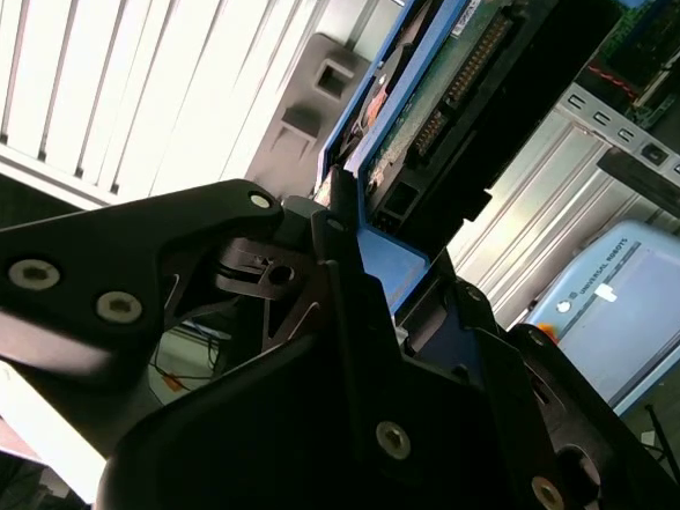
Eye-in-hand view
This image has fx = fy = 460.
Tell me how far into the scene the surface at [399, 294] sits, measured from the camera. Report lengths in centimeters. Roughly 14.0 centimeters.
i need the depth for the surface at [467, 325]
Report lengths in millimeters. Maybe 115 millimeters.
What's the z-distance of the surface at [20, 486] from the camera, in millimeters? The depth is 1954 millimeters.
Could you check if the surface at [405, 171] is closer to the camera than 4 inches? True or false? false
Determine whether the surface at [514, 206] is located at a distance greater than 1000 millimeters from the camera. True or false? false
